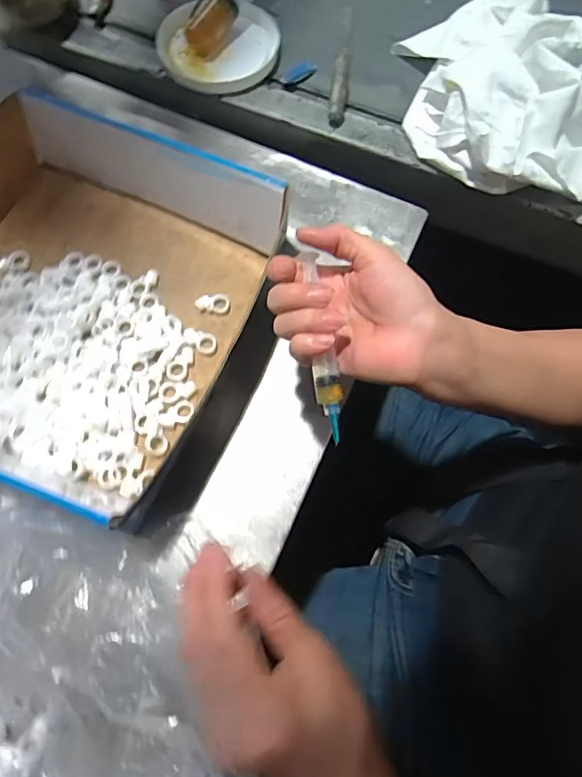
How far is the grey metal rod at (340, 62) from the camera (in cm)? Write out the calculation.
Edge pixels: (352, 9), (334, 129)
Actual size ~ 13.0 cm
Apparent size = sqrt((352 - 334)**2 + (129 - 9)**2) = 121 px
Focal length ~ 500 px
Depth = focal length * actual size / apparent size = 500 * 13.0 / 121 = 53.7 cm
